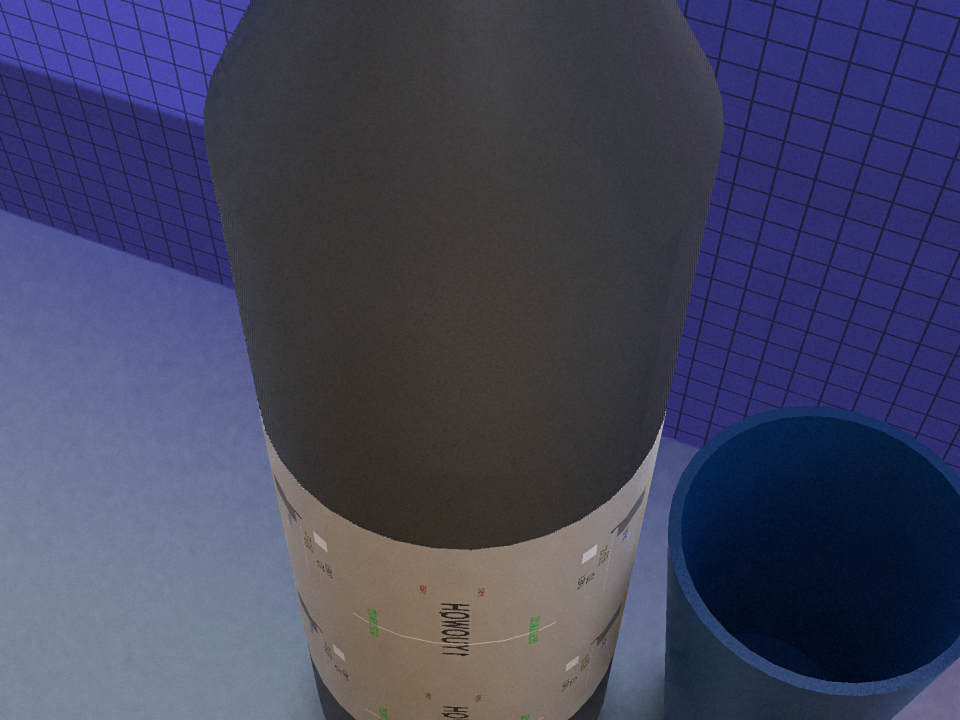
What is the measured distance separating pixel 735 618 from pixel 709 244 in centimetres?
21.2

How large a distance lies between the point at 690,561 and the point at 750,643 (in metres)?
0.069

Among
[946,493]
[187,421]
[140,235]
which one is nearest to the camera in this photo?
[946,493]

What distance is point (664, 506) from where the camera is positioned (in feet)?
1.541

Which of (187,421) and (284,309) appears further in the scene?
(187,421)

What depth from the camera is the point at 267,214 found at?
22.5 centimetres

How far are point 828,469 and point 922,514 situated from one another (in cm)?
2.6

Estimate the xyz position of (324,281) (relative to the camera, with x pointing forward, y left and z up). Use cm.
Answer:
(22.3, 2.4, 1.2)

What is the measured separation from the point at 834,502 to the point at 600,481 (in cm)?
12.8

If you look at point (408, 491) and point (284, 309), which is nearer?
point (284, 309)

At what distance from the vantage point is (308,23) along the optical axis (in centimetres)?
21.0

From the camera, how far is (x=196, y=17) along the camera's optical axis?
617 millimetres

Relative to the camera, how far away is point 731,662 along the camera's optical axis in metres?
0.330

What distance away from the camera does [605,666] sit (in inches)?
15.12

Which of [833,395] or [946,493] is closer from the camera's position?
[946,493]

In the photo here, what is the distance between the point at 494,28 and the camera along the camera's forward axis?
200 mm

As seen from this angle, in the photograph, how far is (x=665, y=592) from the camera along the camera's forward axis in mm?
452

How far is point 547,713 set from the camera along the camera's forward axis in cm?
36.8

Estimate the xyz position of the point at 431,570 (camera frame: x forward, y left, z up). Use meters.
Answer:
(0.291, 0.010, -0.042)

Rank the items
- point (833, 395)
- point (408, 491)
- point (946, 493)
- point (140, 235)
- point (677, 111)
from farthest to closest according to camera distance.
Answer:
point (140, 235) → point (833, 395) → point (946, 493) → point (408, 491) → point (677, 111)

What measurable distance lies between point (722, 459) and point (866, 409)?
0.306m

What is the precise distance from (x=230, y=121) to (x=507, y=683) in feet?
0.543

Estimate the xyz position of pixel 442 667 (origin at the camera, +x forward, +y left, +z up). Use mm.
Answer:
(330, 9, -70)
